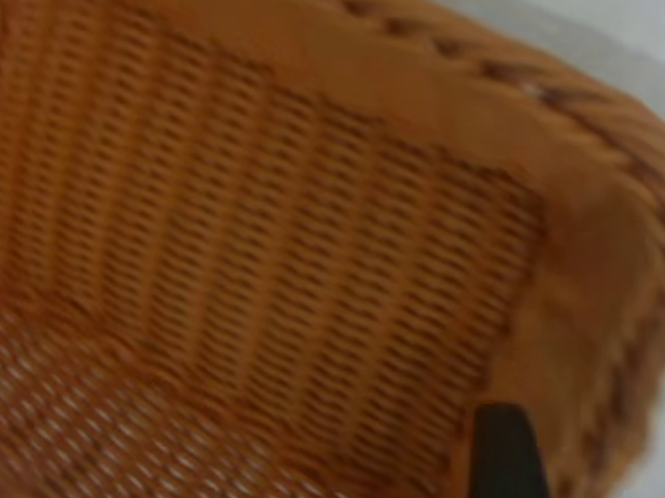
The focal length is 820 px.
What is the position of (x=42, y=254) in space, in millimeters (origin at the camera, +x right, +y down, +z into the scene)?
(-118, 2, 340)

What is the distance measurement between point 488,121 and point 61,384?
19.7cm

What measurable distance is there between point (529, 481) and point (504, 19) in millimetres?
199

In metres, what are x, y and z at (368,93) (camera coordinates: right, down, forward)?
(0.011, -0.048, 0.253)

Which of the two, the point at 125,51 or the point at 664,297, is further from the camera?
the point at 125,51

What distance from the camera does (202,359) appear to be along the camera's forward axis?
322 millimetres

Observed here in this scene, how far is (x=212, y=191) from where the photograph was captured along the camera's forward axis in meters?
0.306

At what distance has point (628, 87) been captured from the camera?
25.6 cm

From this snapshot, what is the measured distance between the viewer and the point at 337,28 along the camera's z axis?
0.692 feet

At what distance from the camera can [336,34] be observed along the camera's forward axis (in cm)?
21.6

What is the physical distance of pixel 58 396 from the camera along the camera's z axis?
0.312 m

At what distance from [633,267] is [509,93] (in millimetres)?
50

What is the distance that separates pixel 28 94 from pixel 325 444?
7.09 inches

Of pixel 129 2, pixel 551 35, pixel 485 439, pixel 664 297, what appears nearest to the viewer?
pixel 485 439

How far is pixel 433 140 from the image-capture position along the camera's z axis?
0.868ft

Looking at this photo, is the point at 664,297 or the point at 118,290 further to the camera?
the point at 118,290

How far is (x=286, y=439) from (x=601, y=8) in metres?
0.188

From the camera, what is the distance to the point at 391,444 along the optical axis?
298 millimetres

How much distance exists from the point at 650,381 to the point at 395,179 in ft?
0.410

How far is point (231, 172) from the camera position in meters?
0.302

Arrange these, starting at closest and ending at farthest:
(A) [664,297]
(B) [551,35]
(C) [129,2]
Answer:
(A) [664,297] < (B) [551,35] < (C) [129,2]

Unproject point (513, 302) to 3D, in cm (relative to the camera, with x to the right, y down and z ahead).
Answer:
(6.1, 1.8, 27.1)

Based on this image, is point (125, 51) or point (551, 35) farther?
point (125, 51)
